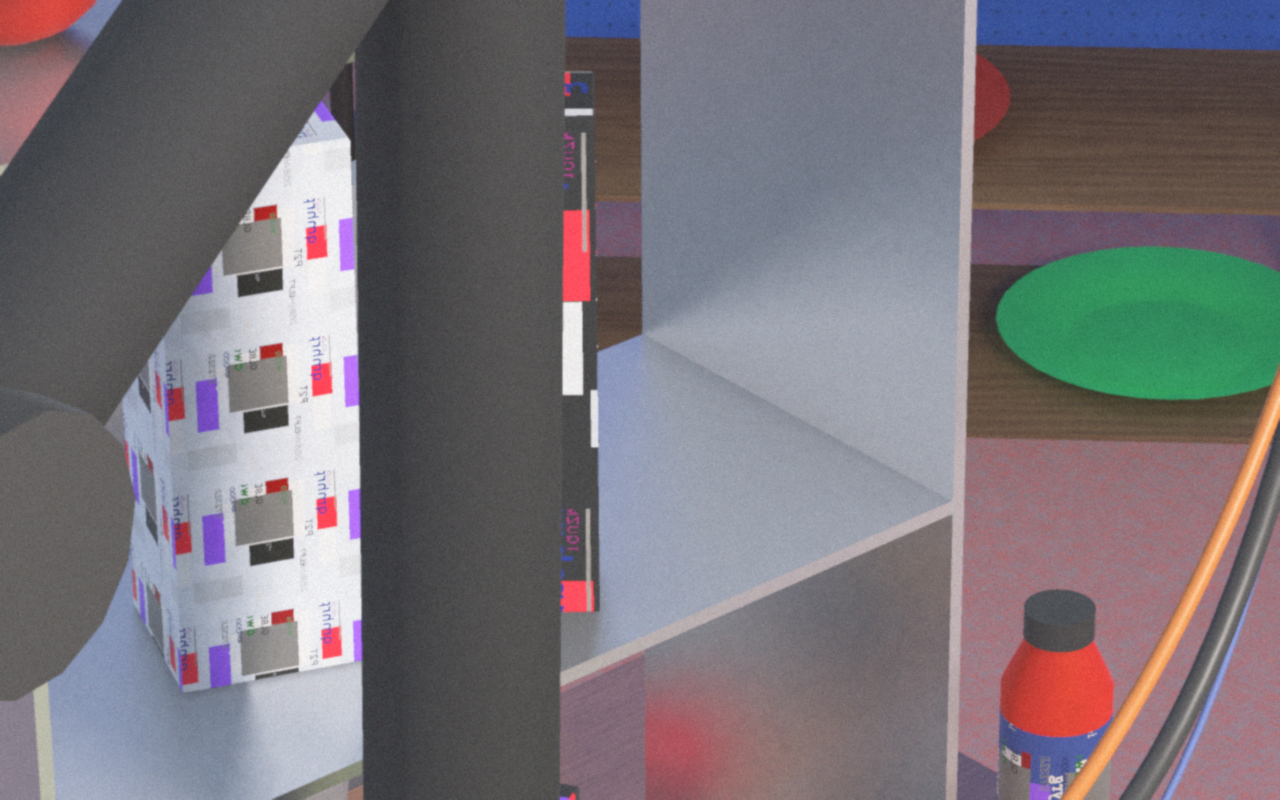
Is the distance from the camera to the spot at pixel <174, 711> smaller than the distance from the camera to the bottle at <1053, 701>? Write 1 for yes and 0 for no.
1

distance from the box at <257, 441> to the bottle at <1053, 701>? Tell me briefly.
Straight-line distance, the box at <257, 441> to the bottle at <1053, 701>: 0.50m.

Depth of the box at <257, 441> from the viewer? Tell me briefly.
The distance between the lens and the box at <257, 441> is 1.90m.

